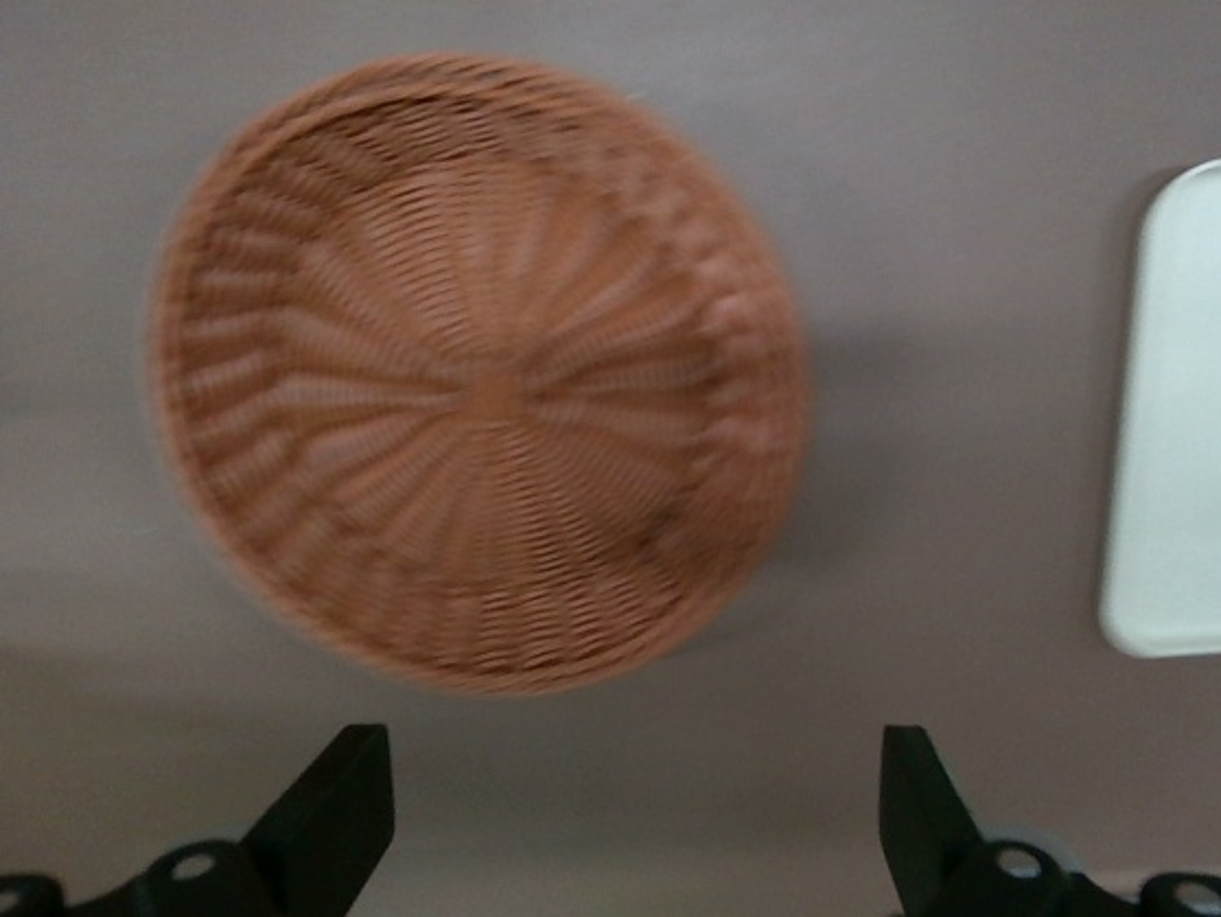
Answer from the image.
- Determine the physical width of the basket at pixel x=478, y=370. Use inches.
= 11.4
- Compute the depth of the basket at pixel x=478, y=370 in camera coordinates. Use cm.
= 41.7
